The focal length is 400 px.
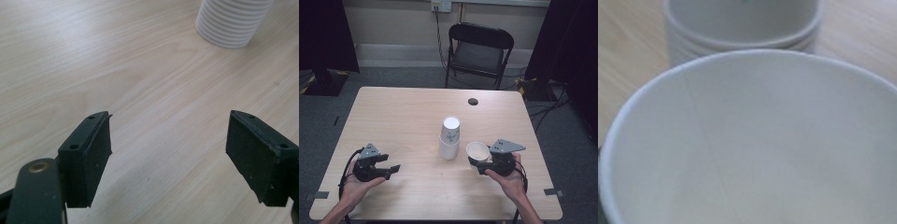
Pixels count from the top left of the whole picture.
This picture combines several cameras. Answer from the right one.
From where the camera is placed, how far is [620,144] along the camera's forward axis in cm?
7.6

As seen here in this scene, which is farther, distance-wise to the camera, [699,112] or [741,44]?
[741,44]

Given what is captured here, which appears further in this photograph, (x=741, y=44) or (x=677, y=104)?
(x=741, y=44)

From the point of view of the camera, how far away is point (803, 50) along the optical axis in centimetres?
17.4

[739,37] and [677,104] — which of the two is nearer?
[677,104]

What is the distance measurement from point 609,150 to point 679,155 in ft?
0.075

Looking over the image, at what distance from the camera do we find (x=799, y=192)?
111mm

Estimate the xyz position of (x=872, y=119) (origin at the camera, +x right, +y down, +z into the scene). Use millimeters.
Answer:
(27, 2, 88)

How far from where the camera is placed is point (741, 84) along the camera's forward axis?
0.305 feet

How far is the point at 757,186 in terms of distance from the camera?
0.113 metres

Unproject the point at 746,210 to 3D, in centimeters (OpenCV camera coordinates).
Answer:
(0.0, 3.0, 11.9)

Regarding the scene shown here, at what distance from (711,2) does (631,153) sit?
0.089 meters

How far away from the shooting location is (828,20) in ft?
1.198

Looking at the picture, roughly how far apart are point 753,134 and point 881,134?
0.030 meters

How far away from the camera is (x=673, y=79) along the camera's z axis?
0.286 feet

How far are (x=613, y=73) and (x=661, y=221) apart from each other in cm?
23.2

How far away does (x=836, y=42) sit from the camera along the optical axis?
0.341 meters
